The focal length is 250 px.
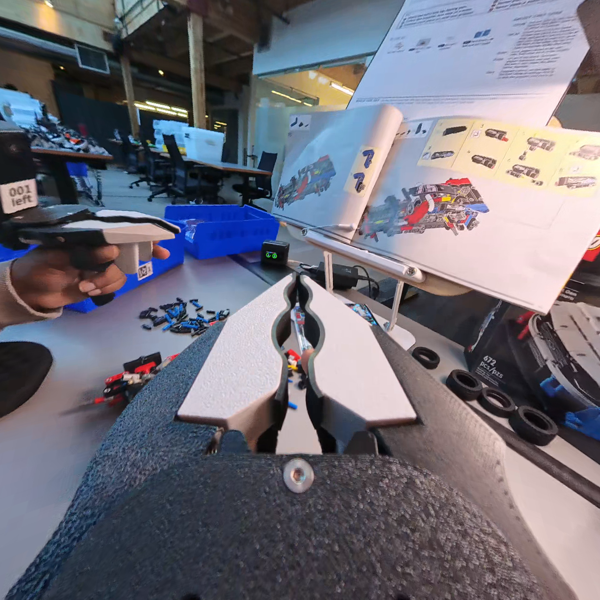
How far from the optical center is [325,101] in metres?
4.833

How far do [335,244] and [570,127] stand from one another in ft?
14.177

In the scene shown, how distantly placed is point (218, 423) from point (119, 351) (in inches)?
15.19

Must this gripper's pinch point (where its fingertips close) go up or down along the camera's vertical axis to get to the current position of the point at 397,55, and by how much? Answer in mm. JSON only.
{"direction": "up", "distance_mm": 380}

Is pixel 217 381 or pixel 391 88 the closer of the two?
pixel 217 381

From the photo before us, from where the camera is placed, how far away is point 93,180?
417.3 cm

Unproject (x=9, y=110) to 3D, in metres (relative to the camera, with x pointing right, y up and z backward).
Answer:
(-4.563, 2.974, -3.950)

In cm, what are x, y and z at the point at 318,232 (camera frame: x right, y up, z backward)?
(3.1, 11.1, -41.2)

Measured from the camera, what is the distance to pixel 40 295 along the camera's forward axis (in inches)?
10.83

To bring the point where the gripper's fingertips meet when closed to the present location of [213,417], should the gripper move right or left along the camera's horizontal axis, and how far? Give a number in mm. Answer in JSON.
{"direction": "left", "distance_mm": 22}

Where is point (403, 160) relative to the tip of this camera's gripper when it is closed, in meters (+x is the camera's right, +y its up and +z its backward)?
(0.147, 0.183, -0.203)

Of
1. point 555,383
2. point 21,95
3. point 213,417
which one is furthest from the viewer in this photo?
point 21,95

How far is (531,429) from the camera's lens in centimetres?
31.1

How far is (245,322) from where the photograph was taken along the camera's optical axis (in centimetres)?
9.6

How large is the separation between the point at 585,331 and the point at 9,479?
600 millimetres

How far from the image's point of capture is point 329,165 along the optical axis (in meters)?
0.412

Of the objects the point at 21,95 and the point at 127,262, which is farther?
the point at 21,95

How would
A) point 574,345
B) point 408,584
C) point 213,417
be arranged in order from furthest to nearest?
point 574,345
point 213,417
point 408,584

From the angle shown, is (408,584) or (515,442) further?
(515,442)

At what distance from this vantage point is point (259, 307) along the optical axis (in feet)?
0.342

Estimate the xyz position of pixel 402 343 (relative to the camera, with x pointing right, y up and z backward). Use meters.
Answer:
(0.188, -0.080, -0.461)

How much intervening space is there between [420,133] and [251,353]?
0.403 metres

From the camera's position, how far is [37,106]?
13.058 ft

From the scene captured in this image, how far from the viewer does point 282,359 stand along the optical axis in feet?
0.265

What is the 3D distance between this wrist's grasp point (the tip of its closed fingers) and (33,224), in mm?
288

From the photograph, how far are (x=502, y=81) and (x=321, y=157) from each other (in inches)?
9.76

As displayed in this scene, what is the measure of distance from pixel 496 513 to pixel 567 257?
329mm
